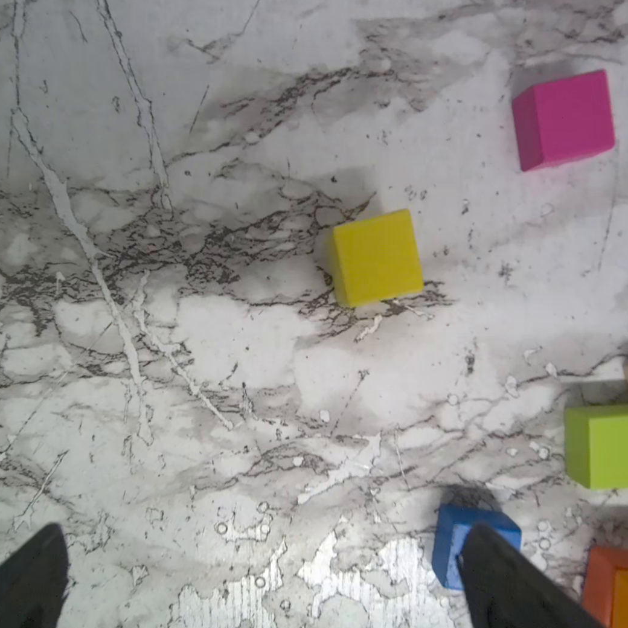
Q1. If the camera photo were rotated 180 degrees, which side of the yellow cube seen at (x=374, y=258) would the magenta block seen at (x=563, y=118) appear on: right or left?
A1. left

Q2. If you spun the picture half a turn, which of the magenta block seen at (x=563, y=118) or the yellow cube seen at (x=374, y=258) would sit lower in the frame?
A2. the magenta block

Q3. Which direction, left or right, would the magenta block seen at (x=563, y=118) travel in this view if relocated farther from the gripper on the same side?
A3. right

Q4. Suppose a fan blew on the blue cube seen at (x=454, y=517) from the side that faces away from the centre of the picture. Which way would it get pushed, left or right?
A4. left

